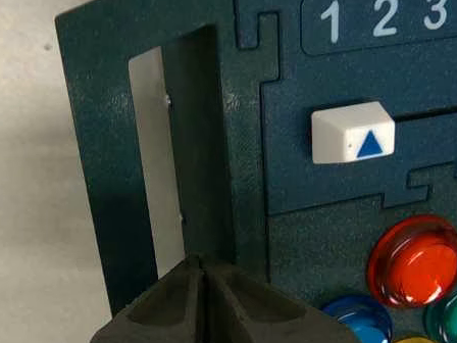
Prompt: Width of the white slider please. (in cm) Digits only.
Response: 2.0

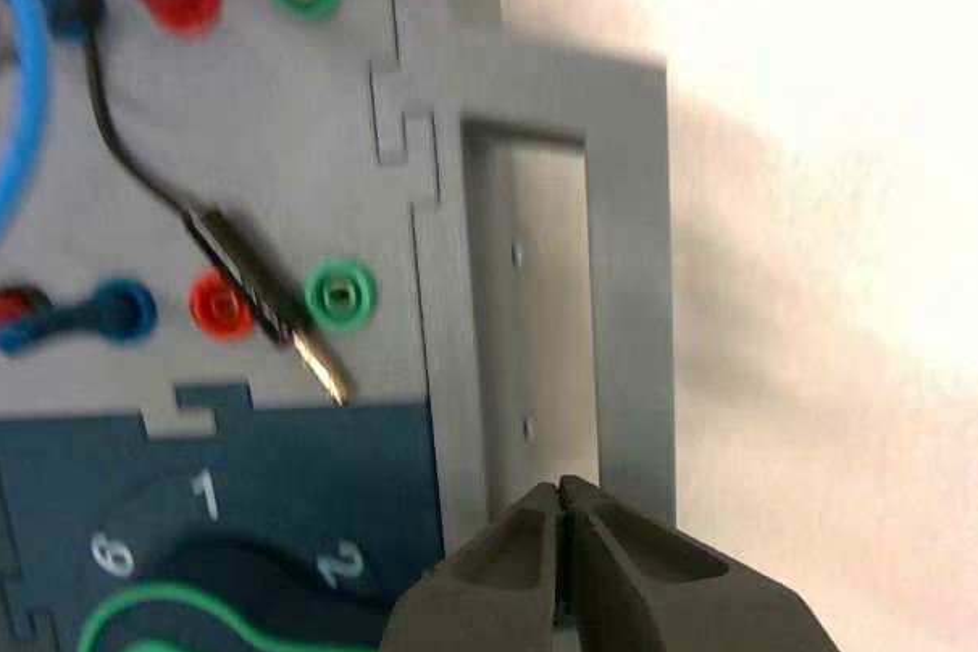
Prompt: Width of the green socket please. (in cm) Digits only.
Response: 1.4

